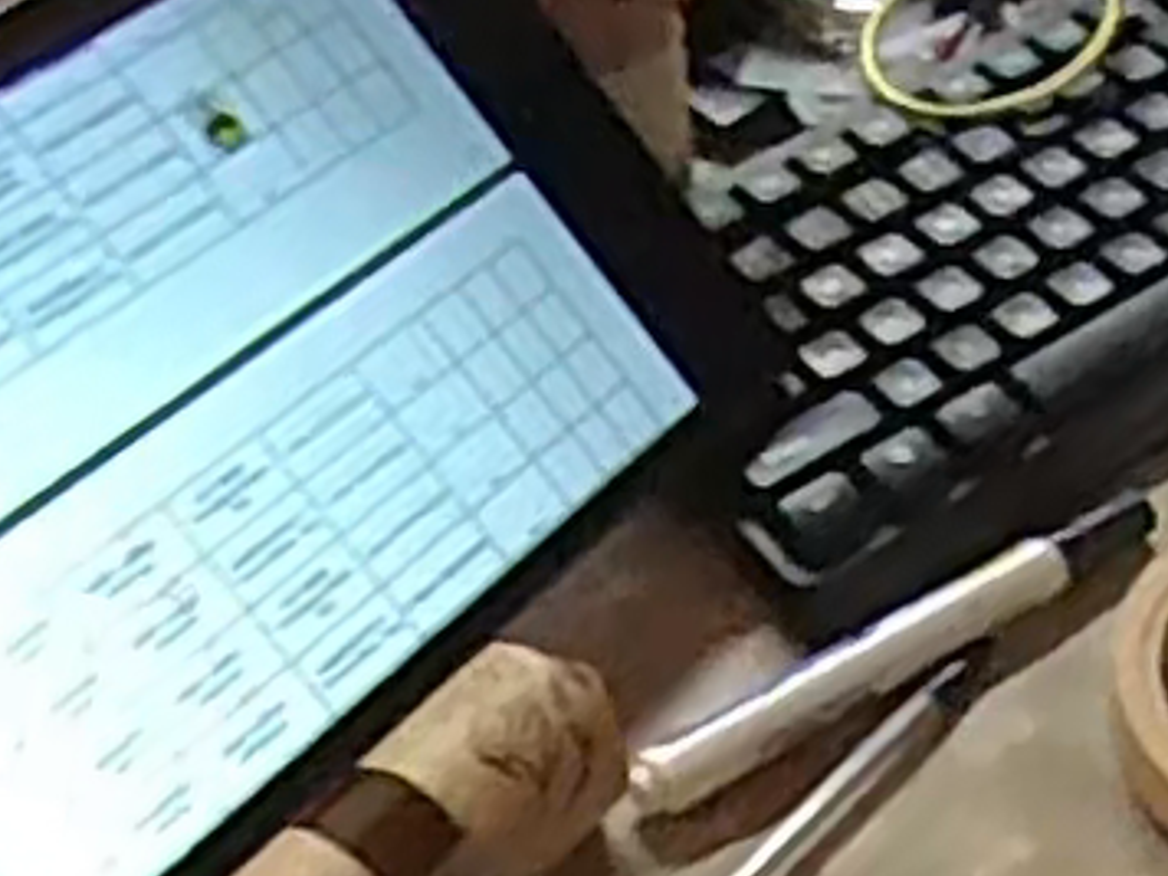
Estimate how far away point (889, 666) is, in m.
0.461
